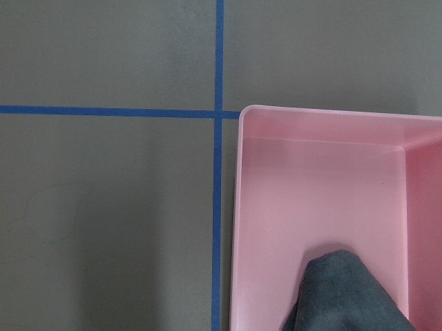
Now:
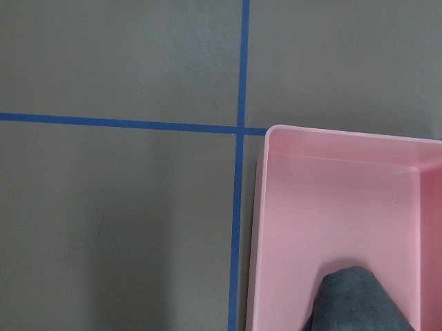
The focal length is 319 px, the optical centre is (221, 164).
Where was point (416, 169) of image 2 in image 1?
[401, 148]
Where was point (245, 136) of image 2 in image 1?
[223, 120]
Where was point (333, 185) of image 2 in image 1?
[317, 167]
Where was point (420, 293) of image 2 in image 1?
[408, 275]
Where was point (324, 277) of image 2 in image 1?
[308, 262]
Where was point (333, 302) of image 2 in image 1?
[317, 288]
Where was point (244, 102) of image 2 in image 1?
[221, 85]
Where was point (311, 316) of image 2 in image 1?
[297, 303]
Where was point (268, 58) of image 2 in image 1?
[246, 38]
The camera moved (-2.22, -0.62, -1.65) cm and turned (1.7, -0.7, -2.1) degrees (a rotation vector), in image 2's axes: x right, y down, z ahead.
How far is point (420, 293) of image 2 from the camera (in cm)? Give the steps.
In image 1: (408, 275)
Lens distortion: small
With the camera's turn undone = (408, 275) rotated by (-1.7, 0.7, 2.1) degrees = (411, 294)
Disparity in x = 411 − 420 = -9 px, too small to triangulate
Depth by eye ≈ 41.4 cm
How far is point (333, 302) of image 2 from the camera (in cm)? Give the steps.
In image 1: (317, 288)
Lens distortion: small
With the camera's turn undone = (317, 288) rotated by (-1.7, 0.7, 2.1) degrees = (318, 303)
Disparity in x = 318 − 333 = -15 px
Pixels from centre = 318 − 221 = 97 px
Depth = (focal length × move right − pixels from centre × move ahead) ÷ disparity = (319 × (-2.22) − 97 × (-1.65)) ÷ (-15) = (-708.18 − (-160.05)) ÷ (-15) = -548.13 ÷ (-15) = 36.5 cm
